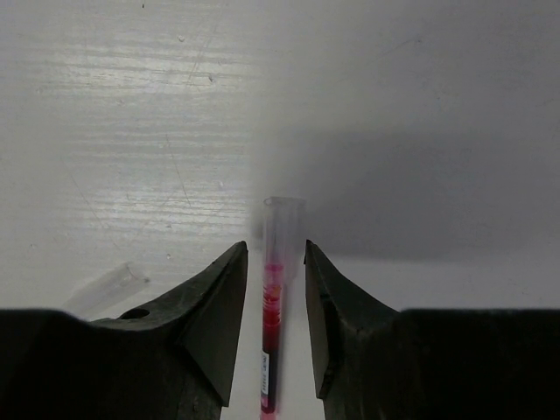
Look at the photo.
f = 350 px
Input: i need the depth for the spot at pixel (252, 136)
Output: about 14.2 cm
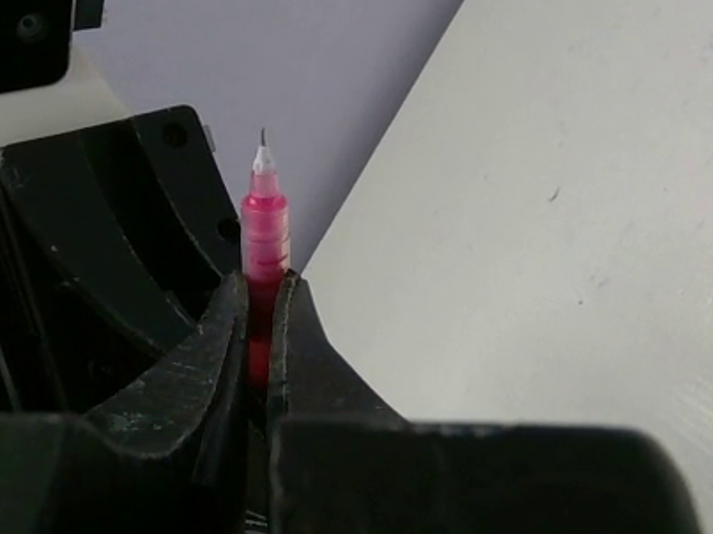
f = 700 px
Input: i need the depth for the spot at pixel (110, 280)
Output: about 16.3 cm
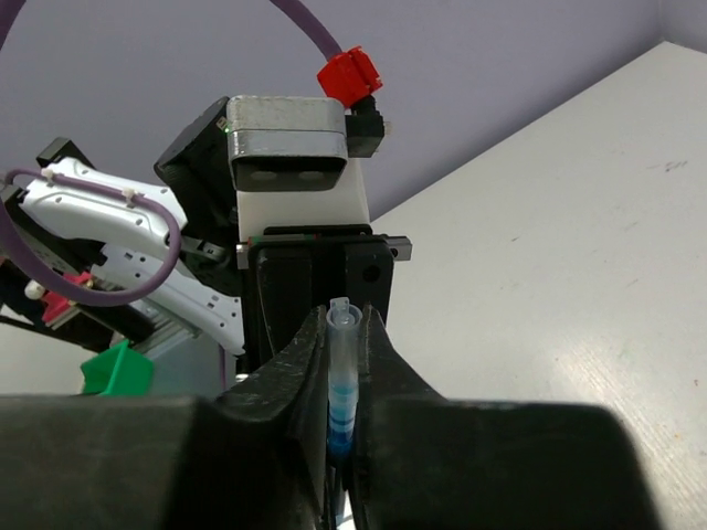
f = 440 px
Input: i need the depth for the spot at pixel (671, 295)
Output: about 46.2 cm
